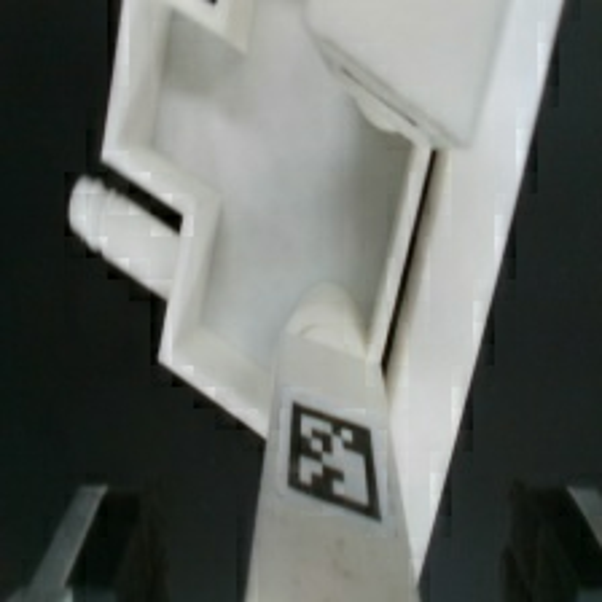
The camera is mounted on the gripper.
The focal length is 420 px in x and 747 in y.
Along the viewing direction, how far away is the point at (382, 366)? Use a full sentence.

From the viewpoint of this photo, the point at (382, 366) is 5.7 inches away.

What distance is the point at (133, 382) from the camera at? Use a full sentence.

The range from the camera to the point at (133, 382) is 7.2 inches.

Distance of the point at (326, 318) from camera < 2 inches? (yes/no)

no

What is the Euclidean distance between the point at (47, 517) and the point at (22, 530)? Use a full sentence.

Measured in 3D, the distance from the point at (47, 517) to the point at (22, 530) is 0.6 inches.

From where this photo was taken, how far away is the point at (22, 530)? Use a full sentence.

The depth at the point at (22, 530) is 7.8 inches.

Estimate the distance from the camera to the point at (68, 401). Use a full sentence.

The point at (68, 401) has a depth from the camera of 7.4 inches.

